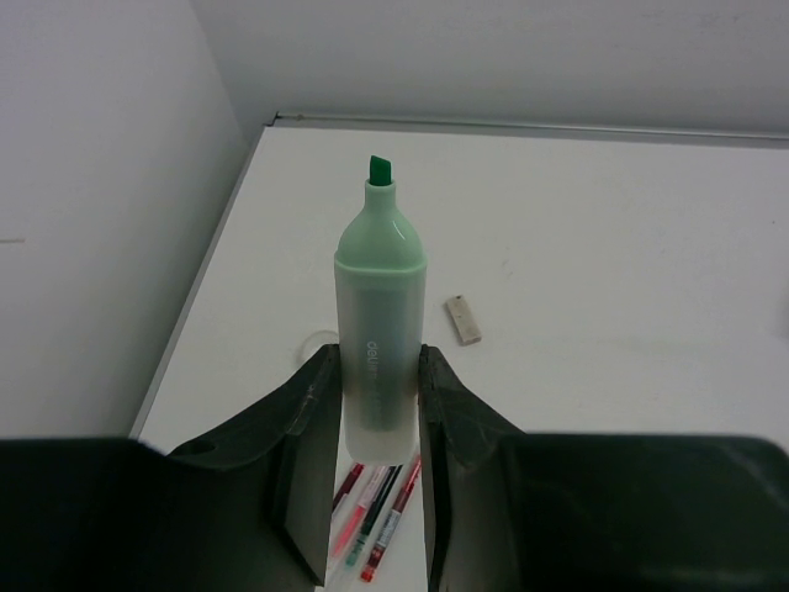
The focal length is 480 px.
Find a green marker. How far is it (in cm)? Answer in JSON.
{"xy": [379, 258], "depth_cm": 11.6}
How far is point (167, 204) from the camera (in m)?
0.63
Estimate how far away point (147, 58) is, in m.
0.57
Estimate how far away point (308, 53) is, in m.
0.68
